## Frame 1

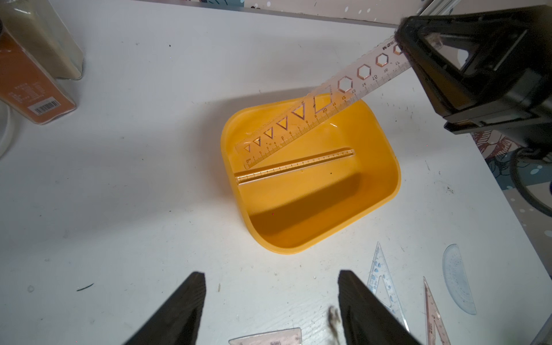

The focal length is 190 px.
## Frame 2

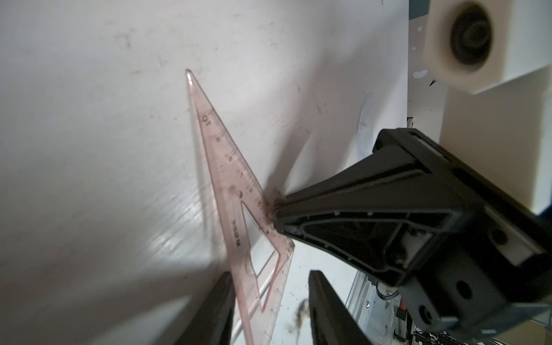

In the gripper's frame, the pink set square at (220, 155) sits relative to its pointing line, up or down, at 5 centimetres up.
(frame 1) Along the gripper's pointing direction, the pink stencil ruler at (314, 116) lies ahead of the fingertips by 14 centimetres.
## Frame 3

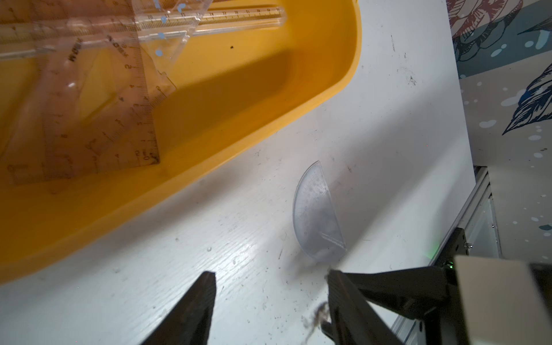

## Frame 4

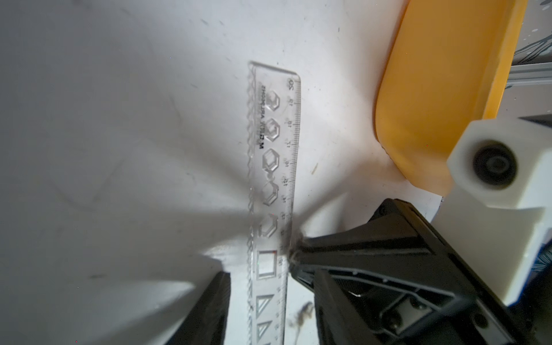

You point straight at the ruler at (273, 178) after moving 0 centimetres left and 4 centimetres up.
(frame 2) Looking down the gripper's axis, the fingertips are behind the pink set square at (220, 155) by 2 centimetres.
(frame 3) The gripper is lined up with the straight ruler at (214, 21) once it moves 4 centimetres left and 12 centimetres up.
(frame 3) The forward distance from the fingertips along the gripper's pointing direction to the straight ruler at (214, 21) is 11 centimetres.
